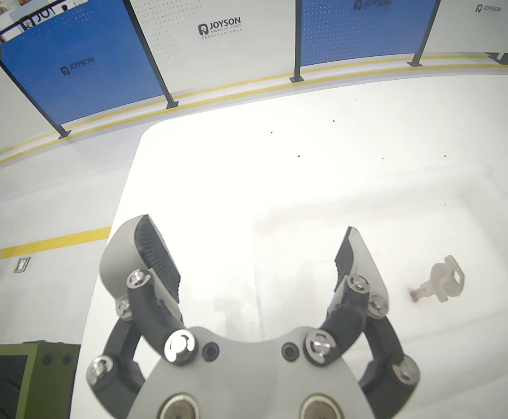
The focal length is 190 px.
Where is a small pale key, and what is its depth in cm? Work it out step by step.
Position in the image: (440, 282)
Edges: (430, 274), (447, 300)
Size in the image = √((447 - 430)² + (300 - 274)²) = 31 px
Actual size ≈ 2.2 cm
Distance from the camera = focal length · actual size / size in the image = 190 · 2.2 / 31 = 13.5 cm
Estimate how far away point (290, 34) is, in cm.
177.3
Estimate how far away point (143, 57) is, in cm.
176.5
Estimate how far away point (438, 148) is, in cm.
25.3
